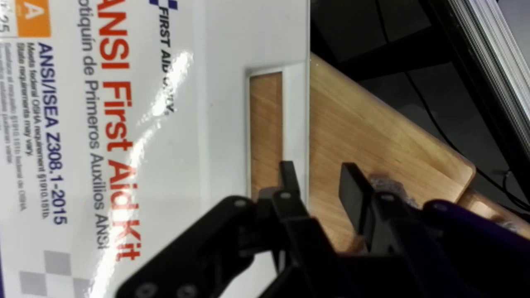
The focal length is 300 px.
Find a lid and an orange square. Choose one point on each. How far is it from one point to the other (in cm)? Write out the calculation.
Lid: at (174, 157), depth: about 20.9 cm
Orange square: at (33, 25), depth: about 19.2 cm
Offset across the image: about 11.8 cm
Depth offset = 20.9 - 19.2 = 1.7 cm
Straight-line distance = sqrt(offset across the image^2 + depth offset^2) = sqrt(11.8^2 + 1.7^2) = 11.9 cm
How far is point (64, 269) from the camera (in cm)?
21.3
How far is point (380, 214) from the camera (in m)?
0.115
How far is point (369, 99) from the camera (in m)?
0.219
